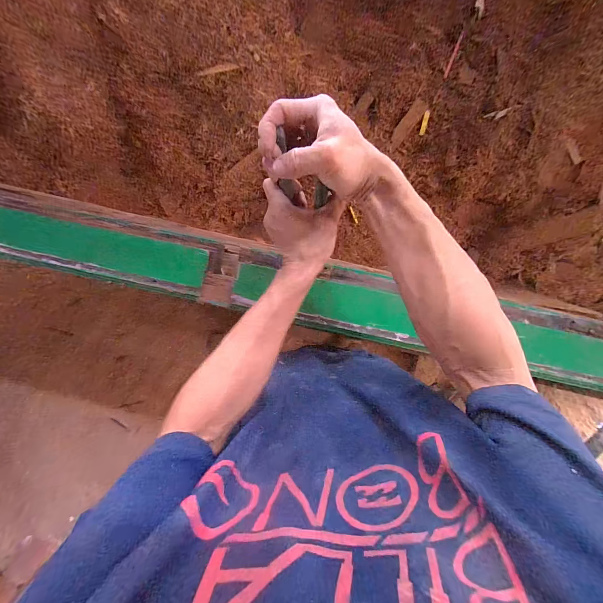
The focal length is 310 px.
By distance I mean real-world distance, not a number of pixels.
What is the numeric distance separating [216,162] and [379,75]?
0.46 metres

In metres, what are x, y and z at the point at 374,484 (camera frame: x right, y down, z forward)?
(0.067, 0.167, 0.281)

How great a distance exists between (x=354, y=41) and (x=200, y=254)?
0.67m

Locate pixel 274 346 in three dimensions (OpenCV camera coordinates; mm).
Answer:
(-31, 51, 357)

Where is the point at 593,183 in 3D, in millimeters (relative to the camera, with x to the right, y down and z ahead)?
(806, -326, 851)

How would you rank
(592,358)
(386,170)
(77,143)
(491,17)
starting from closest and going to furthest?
(386,170), (592,358), (491,17), (77,143)

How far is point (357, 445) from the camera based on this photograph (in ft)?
1.06

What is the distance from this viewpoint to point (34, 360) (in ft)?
4.13

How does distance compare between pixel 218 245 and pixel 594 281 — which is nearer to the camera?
pixel 218 245

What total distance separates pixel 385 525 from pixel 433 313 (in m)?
0.18

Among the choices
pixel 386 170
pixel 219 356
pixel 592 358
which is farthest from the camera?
pixel 592 358

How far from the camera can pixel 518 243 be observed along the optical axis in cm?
103.0

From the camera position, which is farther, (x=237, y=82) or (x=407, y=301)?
(x=237, y=82)

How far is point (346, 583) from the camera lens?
0.19 m

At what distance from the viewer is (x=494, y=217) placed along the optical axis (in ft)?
3.21

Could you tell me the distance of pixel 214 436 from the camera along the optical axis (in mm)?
326

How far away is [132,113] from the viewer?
791 mm

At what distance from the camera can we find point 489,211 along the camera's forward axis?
961 millimetres

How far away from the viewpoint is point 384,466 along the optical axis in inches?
11.70

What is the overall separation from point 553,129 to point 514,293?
58.5 centimetres

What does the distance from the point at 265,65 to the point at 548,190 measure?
840mm

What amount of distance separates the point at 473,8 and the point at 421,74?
14.0 cm

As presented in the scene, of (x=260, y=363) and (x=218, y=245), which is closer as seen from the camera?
(x=260, y=363)
